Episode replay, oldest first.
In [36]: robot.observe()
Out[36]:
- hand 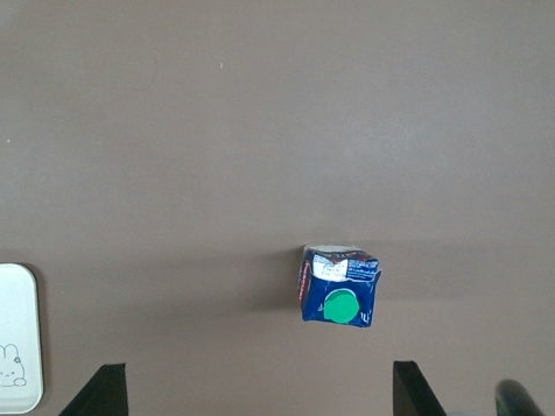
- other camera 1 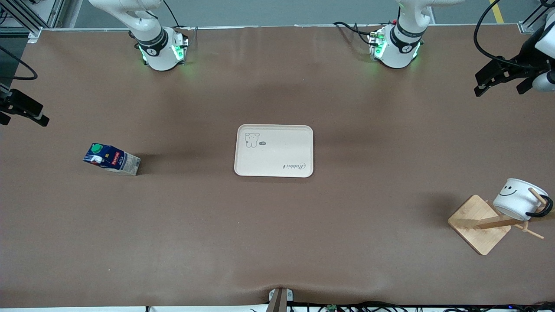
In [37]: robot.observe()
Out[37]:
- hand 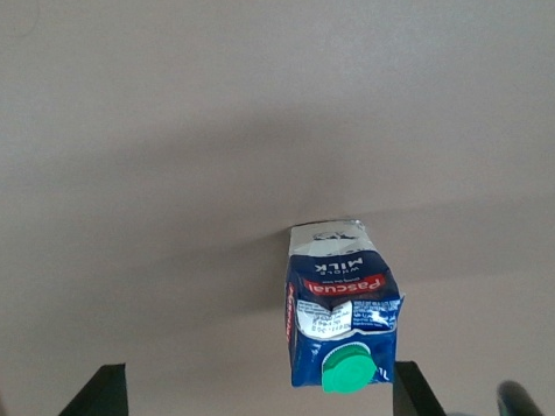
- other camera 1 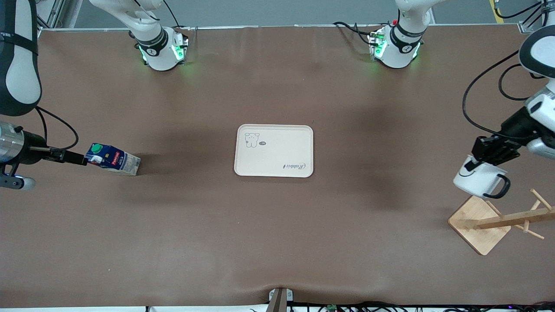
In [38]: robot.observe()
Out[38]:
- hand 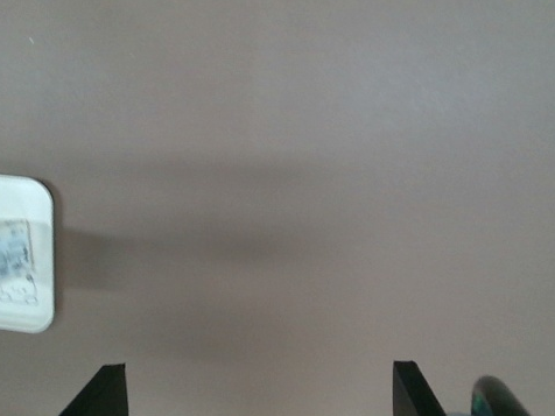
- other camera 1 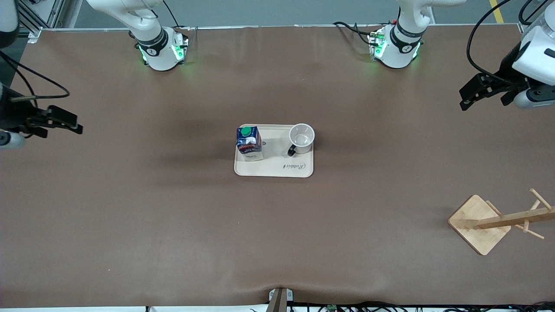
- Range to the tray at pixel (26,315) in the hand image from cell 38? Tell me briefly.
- About 64.9 cm.
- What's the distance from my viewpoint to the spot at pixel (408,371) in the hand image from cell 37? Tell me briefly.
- Looks like 13.8 cm.
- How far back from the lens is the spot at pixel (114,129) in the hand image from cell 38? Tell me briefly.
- Estimated at 58.5 cm.
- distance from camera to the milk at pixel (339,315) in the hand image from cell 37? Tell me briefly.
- It's roughly 26.7 cm from the lens.
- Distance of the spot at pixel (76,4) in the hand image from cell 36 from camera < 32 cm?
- no
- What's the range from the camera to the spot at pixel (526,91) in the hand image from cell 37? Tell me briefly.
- Somewhere near 41.4 cm.
